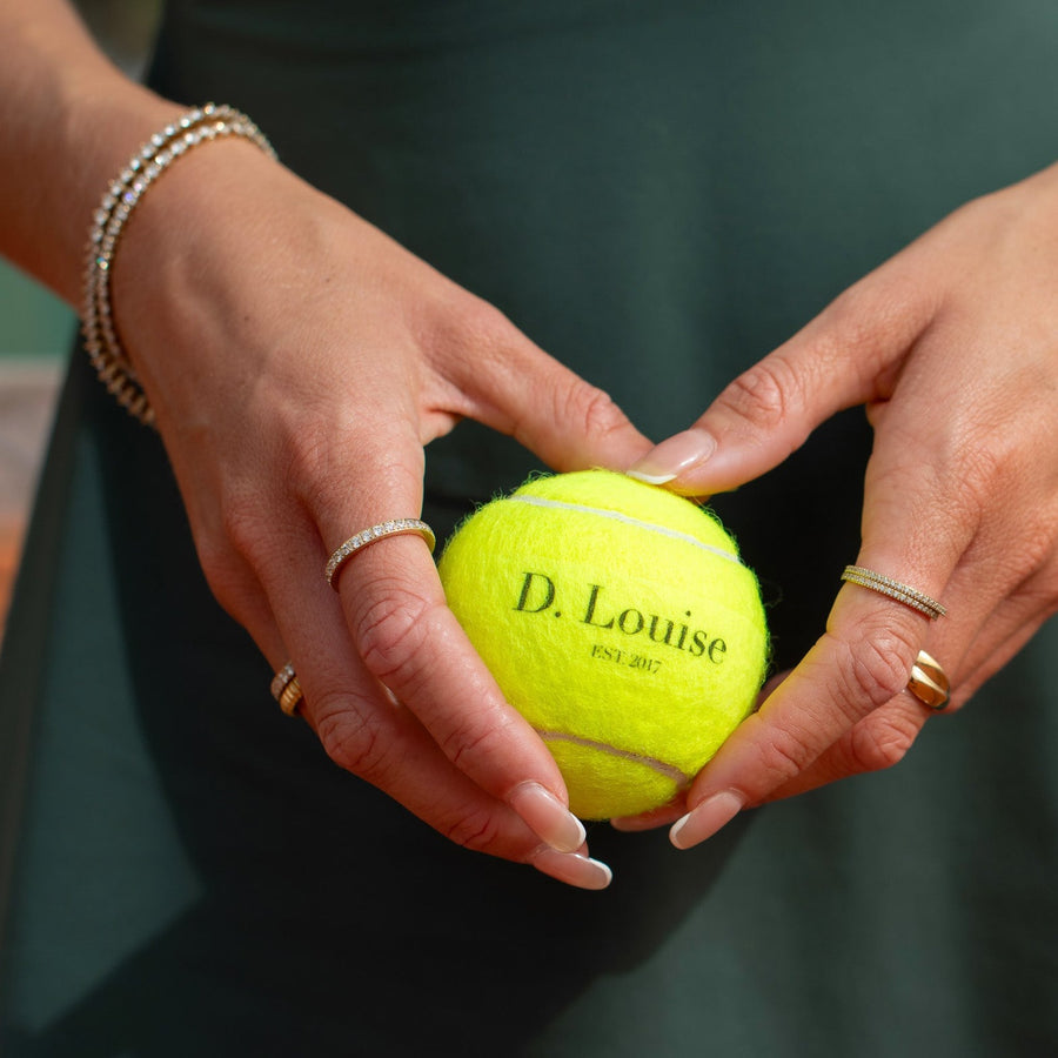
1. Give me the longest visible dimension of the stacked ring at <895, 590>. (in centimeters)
Looks like 2.0 cm.
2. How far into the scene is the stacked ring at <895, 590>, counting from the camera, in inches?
The depth is 11.7 in.
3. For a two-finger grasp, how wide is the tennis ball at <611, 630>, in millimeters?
It measures about 64 mm.
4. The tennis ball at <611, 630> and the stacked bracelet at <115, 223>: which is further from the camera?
The stacked bracelet is further away.
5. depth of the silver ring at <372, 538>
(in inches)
I'd say 11.3 in.
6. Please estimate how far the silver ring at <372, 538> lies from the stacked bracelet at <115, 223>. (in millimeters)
approx 109 mm
